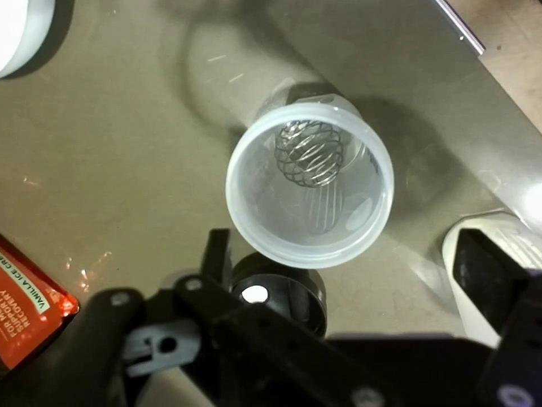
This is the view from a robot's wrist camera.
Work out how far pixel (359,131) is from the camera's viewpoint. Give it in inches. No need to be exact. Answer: 8
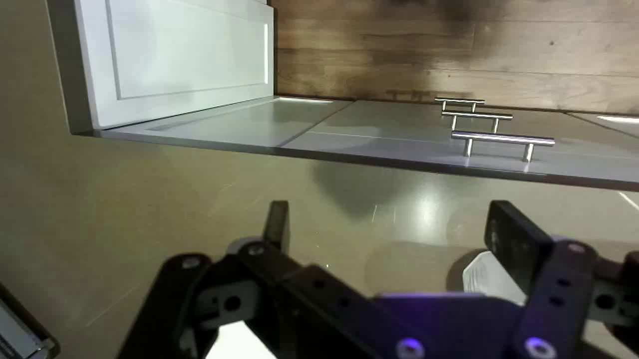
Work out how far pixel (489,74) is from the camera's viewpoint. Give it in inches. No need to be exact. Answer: 41
